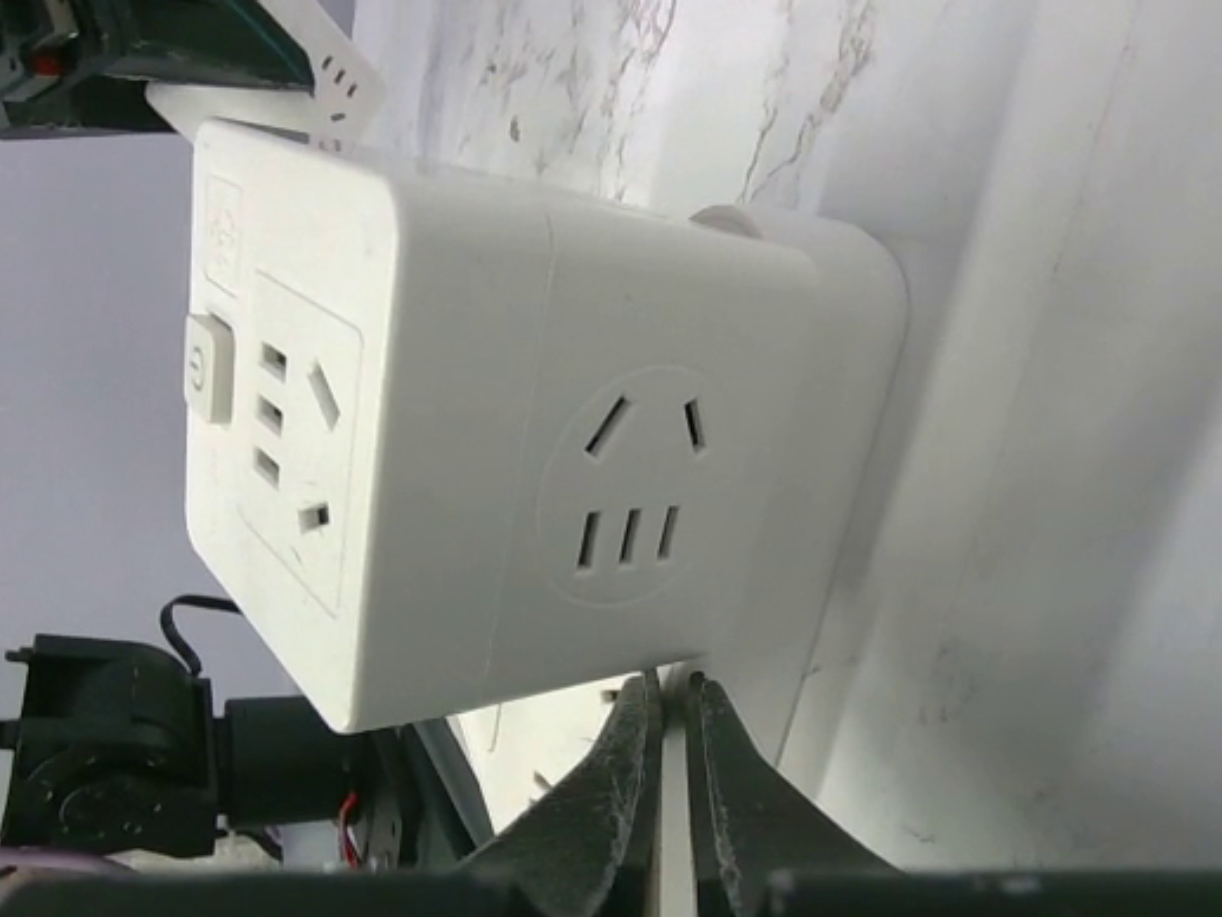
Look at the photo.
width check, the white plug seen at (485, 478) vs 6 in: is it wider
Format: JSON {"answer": false}
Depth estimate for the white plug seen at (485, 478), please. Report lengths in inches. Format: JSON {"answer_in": 3.9}
